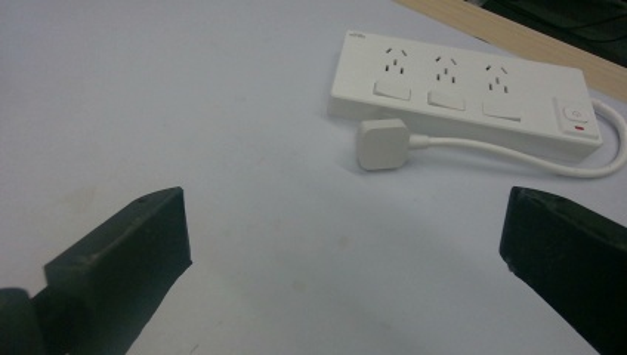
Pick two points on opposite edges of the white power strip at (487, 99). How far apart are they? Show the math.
Physical size: about 20.7 cm
Edges: (338, 72), (595, 119)
Size in the image = sqrt((595 - 338)^2 + (119 - 72)^2) = 261 px
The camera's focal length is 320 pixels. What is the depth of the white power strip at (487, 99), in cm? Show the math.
Depth = focal length * physical size / size in the image = 320 * 20.7 / 261 = 25.4 cm
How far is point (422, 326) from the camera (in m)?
0.197
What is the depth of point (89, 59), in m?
0.301
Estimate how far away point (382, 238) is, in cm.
22.4
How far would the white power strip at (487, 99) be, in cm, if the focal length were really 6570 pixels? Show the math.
Depth = focal length * physical size / size in the image = 6570 * 20.7 / 261 = 521.1 cm
